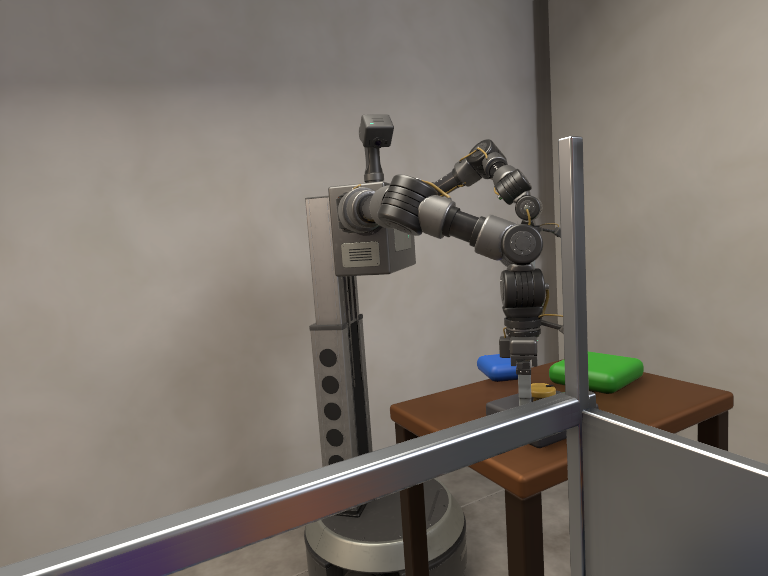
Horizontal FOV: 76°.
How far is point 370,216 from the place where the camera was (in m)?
1.12

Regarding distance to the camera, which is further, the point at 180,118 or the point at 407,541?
the point at 180,118

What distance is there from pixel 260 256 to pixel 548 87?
210.7 cm

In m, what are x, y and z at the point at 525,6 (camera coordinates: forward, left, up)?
(2.923, -0.848, 1.687)

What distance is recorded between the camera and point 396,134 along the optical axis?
100.66 inches

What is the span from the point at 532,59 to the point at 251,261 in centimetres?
211.2

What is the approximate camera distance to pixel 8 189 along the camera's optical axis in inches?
70.53

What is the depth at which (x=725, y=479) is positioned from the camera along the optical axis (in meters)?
0.43

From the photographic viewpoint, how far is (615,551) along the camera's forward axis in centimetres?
54.6

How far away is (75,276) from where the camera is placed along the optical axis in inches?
75.19

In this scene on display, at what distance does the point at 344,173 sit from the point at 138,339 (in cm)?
120.7

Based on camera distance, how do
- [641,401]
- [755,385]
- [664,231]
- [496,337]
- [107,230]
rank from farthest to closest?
[496,337] > [664,231] > [755,385] > [107,230] > [641,401]

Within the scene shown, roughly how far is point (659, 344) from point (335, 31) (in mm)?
2230

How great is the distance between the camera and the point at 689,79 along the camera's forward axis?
2.19 metres

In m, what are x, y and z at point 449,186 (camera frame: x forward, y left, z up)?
(1.688, -0.227, 0.351)

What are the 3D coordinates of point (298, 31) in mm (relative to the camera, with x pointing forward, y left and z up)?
(2271, 398, 1194)

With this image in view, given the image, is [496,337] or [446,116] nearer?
[446,116]

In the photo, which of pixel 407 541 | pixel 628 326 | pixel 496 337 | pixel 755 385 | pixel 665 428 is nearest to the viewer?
pixel 665 428

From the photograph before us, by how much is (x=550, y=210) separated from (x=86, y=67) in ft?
8.44

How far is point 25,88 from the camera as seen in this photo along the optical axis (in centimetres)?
179.6

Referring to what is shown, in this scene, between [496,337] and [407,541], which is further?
[496,337]

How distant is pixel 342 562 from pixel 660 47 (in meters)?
2.56

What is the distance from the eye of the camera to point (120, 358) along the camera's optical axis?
6.575 feet
